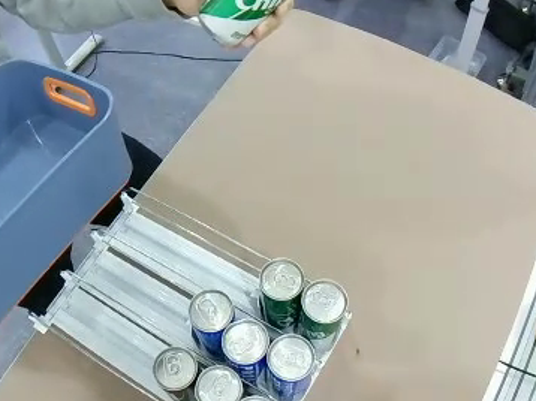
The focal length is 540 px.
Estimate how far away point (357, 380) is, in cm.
68.2
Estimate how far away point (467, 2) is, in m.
2.097
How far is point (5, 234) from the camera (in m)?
0.493
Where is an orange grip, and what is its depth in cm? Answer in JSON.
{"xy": [65, 93], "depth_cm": 60.1}
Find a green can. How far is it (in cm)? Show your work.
Position in the image: (324, 302)
Opposite edges: (301, 314), (345, 314)
Size in the image = 345 − 301 = 44 px
Physical size ≈ 4.9 cm
Distance from the camera = focal length × physical size ÷ size in the image = 540 × 4.9 ÷ 44 = 60.1 cm
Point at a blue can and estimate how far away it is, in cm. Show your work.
Position in the image: (244, 337)
Opposite edges: (222, 347), (265, 354)
Size in the image = √((265 − 222)² + (354 − 347)²) = 44 px
Physical size ≈ 4.7 cm
Distance from the camera = focal length × physical size ÷ size in the image = 540 × 4.7 ÷ 44 = 57.7 cm
